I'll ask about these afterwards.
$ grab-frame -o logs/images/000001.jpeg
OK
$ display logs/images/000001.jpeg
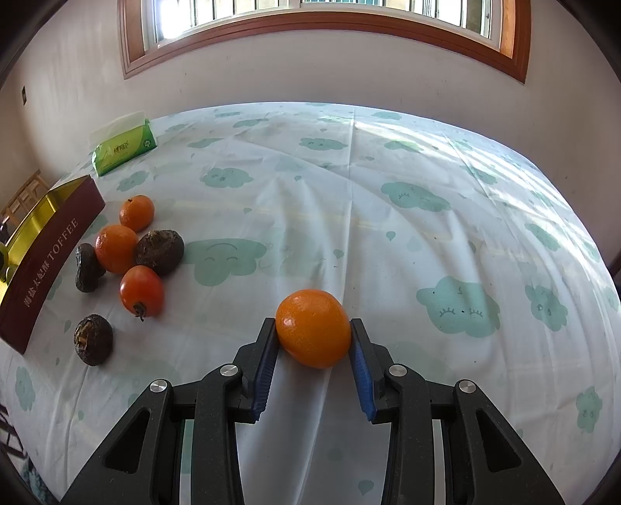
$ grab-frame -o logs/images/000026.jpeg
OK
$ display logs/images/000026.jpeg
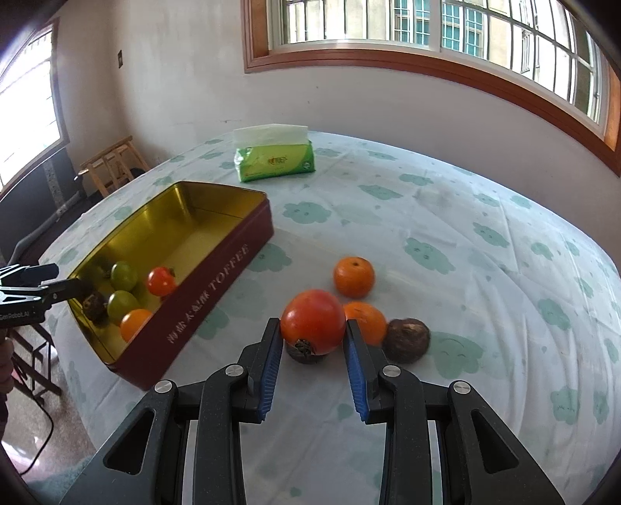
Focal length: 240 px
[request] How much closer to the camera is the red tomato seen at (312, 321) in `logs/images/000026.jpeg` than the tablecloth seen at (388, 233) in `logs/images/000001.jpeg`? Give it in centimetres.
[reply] 7.4cm.
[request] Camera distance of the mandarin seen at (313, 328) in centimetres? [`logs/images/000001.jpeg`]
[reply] 10.1cm.
